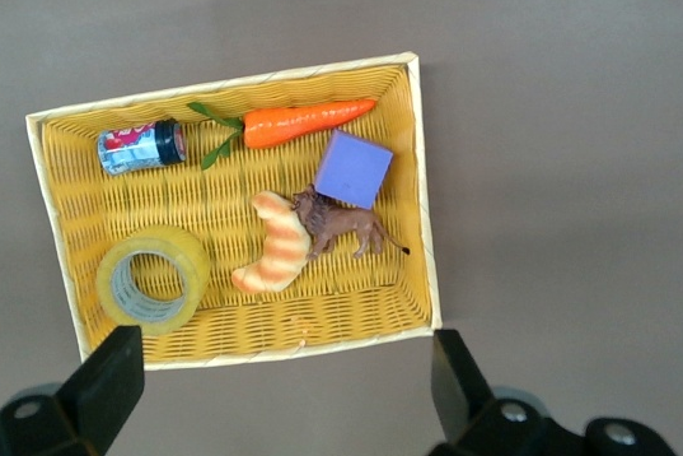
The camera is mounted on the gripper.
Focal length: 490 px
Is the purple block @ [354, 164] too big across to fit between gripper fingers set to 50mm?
yes

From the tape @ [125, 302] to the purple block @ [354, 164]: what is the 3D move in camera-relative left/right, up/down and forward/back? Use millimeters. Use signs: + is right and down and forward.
247, -151, -49

